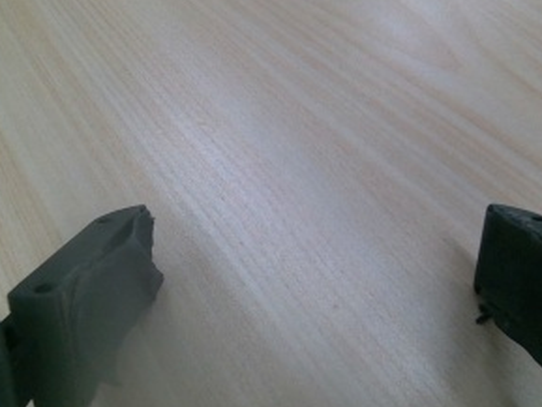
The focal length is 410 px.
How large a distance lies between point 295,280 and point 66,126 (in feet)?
0.288

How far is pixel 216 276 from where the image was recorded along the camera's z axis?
0.106 meters

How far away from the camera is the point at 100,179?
12.1 cm

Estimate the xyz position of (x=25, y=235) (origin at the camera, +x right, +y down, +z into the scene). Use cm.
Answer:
(-6.7, 0.9, 11.3)

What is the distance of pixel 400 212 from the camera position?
0.114m

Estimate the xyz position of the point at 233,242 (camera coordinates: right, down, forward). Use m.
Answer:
(-0.010, 0.011, 0.110)

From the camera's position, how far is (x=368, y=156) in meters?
0.123

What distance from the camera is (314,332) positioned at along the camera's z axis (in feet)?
0.323

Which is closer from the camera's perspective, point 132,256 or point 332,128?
point 132,256

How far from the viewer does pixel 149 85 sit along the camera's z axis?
13.9cm

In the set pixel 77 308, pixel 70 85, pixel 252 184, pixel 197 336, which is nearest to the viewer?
pixel 77 308

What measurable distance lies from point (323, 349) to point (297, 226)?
0.033 meters

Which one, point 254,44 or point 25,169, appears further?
point 254,44

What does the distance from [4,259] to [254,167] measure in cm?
7.2

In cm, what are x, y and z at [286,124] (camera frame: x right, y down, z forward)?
(0.5, -2.5, 12.9)

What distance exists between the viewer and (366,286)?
104mm

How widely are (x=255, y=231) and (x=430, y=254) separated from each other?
0.047m

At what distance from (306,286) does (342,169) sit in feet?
0.122

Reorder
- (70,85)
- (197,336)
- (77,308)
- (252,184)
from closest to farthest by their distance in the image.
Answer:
(77,308)
(197,336)
(252,184)
(70,85)

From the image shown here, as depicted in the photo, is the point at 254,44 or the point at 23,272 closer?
the point at 23,272

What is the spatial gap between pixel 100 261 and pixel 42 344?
0.015 m

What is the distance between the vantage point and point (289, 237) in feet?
0.363

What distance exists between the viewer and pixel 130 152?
12.5cm
